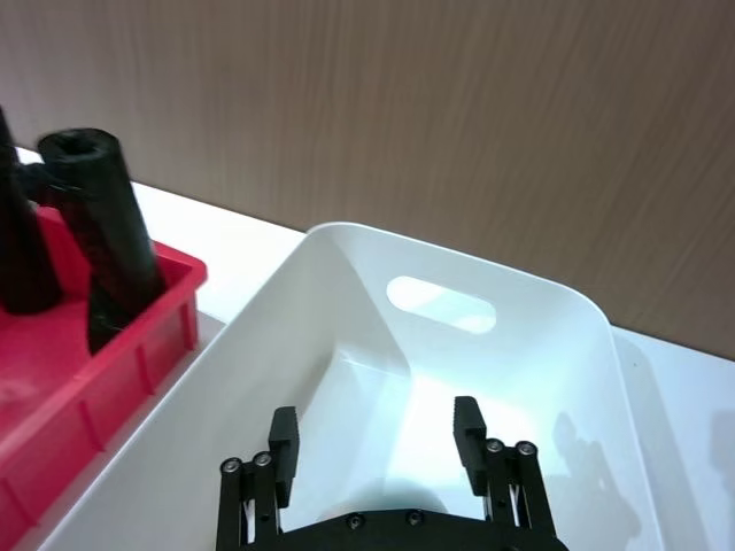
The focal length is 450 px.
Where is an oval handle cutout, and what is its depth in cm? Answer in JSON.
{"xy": [419, 297], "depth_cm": 32.0}
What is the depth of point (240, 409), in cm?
20.1
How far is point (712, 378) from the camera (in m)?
0.422
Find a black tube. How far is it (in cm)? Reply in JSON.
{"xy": [83, 157], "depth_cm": 23.1}
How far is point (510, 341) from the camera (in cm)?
31.8
